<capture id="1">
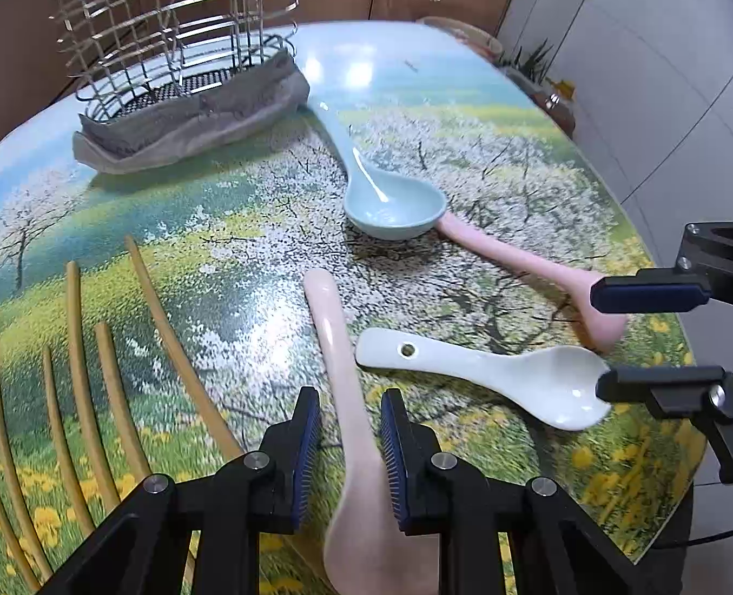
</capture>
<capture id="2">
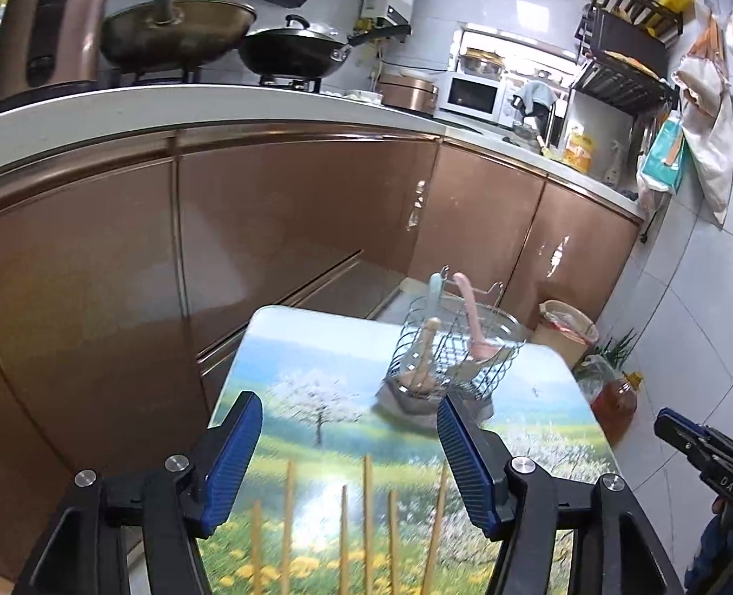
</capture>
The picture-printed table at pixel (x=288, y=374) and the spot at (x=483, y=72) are 1796 millimeters apart.
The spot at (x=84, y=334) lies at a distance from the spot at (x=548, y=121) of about 1806 millimeters.
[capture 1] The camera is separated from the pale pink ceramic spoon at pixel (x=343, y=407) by 111 millimeters.
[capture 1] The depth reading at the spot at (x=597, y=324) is 139 millimeters.
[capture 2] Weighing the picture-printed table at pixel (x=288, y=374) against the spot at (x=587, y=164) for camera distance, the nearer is the picture-printed table at pixel (x=288, y=374).
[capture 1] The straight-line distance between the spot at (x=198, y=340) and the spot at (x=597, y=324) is 183 millimeters.
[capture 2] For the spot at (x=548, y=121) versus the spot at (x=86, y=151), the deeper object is the spot at (x=548, y=121).
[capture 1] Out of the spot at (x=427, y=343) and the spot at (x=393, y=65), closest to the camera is the spot at (x=427, y=343).
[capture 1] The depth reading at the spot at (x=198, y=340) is 116 millimeters.
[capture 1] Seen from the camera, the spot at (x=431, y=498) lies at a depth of 64 millimeters.
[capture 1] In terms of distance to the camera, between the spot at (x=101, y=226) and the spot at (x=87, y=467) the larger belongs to the spot at (x=101, y=226).
